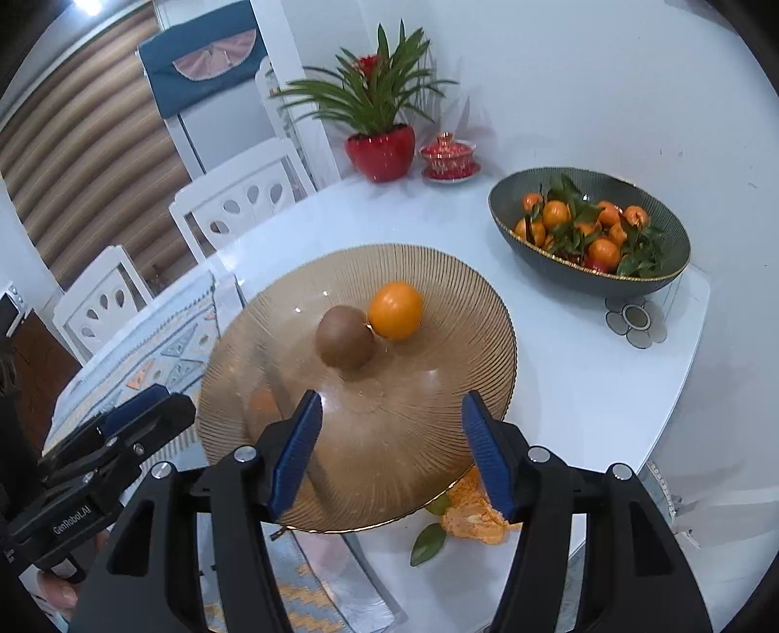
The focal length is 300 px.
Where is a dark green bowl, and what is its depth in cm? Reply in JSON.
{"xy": [507, 194], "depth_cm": 35.7}
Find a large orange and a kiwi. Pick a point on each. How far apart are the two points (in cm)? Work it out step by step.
Large orange: pixel (396, 306), depth: about 25.7 cm
Kiwi: pixel (344, 341), depth: about 25.7 cm
Offset across the image: about 5.3 cm
Depth offset = 25.7 - 25.7 = 0.0 cm
Straight-line distance = sqrt(offset across the image^2 + depth offset^2) = sqrt(5.3^2 + 0.0^2) = 5.3 cm
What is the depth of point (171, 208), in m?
0.57
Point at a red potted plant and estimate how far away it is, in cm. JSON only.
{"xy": [369, 93], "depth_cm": 46.1}
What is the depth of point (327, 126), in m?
0.60
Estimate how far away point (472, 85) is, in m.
0.42
